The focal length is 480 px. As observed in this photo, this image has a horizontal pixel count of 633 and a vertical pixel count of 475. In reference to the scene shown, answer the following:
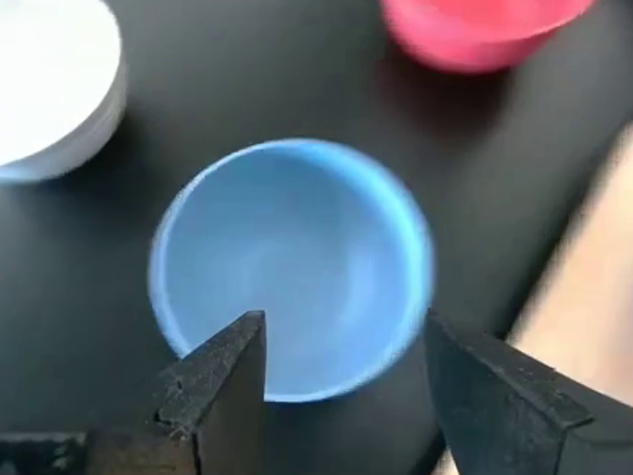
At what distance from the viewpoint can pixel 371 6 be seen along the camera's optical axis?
0.418 meters

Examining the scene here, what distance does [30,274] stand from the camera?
327 millimetres

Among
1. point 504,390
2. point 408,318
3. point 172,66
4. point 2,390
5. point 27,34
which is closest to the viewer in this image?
point 504,390

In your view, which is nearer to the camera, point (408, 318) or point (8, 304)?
point (408, 318)

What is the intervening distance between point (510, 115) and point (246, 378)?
358 millimetres

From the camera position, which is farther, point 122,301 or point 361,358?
point 122,301

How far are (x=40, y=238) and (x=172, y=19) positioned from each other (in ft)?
0.715

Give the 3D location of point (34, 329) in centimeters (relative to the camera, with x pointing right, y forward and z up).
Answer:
(-19.2, 31.3, -6.2)

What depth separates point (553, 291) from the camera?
0.282m

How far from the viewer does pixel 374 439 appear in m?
0.290

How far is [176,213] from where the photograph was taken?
0.881ft

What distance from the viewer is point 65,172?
0.357 m

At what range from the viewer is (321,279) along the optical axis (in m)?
0.319

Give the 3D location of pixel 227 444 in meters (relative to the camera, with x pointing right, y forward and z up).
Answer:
(-0.014, 0.071, -0.032)

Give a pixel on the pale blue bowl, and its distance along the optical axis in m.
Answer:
(292, 266), 0.321 m

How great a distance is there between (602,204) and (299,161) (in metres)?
0.193

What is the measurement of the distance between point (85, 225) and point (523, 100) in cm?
35.0

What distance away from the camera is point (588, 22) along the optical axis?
1.345 feet
